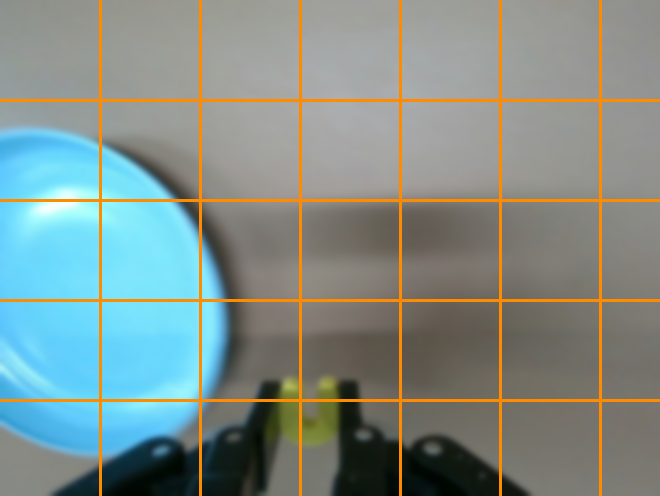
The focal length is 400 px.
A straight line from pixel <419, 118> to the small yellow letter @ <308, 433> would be 15.6 cm long.
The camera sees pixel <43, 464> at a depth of 29.1 cm.
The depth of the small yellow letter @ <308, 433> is 14.8 cm.
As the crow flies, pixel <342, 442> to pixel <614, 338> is 18.0 cm.
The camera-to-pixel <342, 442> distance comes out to 11.8 cm.
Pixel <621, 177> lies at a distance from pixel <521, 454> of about 16.7 cm.
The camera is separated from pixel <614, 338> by 21.6 cm.
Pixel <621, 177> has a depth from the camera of 19.8 cm.
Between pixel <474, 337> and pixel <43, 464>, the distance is 31.8 cm.
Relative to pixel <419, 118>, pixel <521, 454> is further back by 3.5 cm.
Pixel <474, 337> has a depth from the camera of 22.7 cm.
